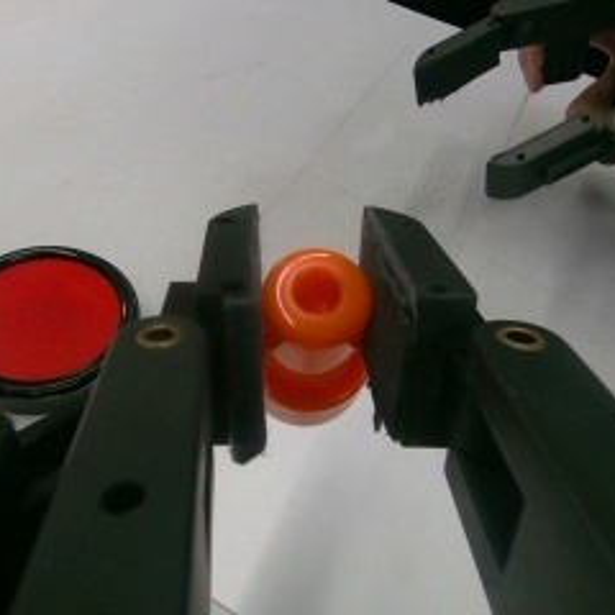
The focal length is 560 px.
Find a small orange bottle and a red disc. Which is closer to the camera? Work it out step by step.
Small orange bottle: at (313, 301), depth: about 10.6 cm
Red disc: at (39, 324), depth: about 20.0 cm
Compare the depths: 10.6 < 20.0
Answer: small orange bottle
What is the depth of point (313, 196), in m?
0.287
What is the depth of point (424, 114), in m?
0.352
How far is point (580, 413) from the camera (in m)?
0.063
